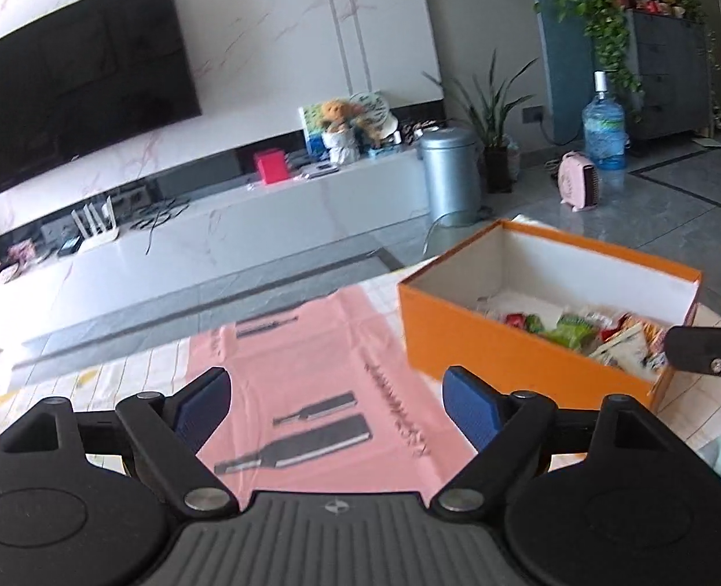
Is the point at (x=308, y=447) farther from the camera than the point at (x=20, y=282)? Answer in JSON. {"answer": false}
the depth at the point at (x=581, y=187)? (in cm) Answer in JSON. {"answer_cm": 165}
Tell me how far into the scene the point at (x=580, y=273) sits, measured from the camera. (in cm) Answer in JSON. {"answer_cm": 50}
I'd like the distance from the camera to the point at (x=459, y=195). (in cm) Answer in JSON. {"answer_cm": 175}
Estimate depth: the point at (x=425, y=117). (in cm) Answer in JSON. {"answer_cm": 203}
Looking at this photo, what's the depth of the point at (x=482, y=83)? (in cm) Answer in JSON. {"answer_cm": 204}
